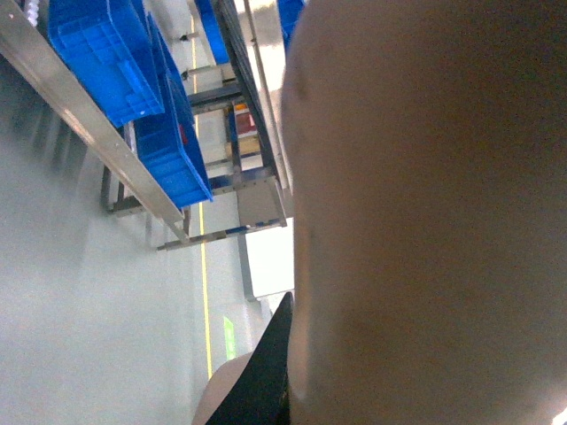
lens-to-point column 393, row 402 distance:
7 centimeters
range point column 178, row 163 to point column 131, row 96:
30 centimeters
greater camera distance (point column 128, row 134, point column 479, row 309):
point column 128, row 134
